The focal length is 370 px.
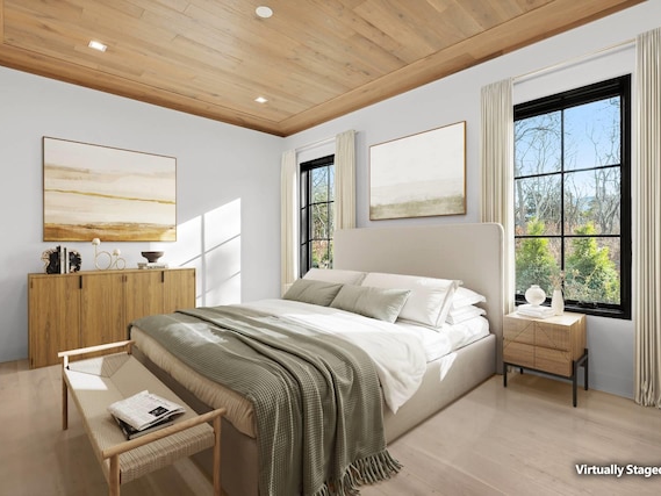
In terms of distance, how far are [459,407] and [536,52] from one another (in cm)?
279

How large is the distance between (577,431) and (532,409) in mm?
303

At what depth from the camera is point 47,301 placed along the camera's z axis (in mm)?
3279

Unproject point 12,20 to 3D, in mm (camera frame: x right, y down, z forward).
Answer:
(-2302, -1645, 2664)

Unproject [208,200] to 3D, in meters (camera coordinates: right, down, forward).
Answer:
(-1.58, -0.61, 4.80)

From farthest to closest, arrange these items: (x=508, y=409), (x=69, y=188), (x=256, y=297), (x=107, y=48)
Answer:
(x=256, y=297) → (x=69, y=188) → (x=107, y=48) → (x=508, y=409)

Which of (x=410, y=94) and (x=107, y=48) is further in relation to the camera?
(x=410, y=94)

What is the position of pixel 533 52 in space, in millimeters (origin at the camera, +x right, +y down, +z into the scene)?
(1633, -1571, 3043)

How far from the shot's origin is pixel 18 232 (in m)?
3.45

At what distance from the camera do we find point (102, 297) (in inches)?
141

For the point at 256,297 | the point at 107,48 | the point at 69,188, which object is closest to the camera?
the point at 107,48

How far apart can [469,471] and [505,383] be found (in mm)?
1234

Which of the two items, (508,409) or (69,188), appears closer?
(508,409)

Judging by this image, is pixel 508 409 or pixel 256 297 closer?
pixel 508 409

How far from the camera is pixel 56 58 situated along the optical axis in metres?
3.24

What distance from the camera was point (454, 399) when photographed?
2.63m

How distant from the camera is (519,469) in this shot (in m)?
1.85

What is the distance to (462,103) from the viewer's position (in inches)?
138

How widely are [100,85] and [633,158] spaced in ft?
15.5

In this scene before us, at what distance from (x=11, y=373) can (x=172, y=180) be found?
242 centimetres

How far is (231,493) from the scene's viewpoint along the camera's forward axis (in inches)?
64.0

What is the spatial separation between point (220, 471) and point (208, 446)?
23 cm

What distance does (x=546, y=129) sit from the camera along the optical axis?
313 cm
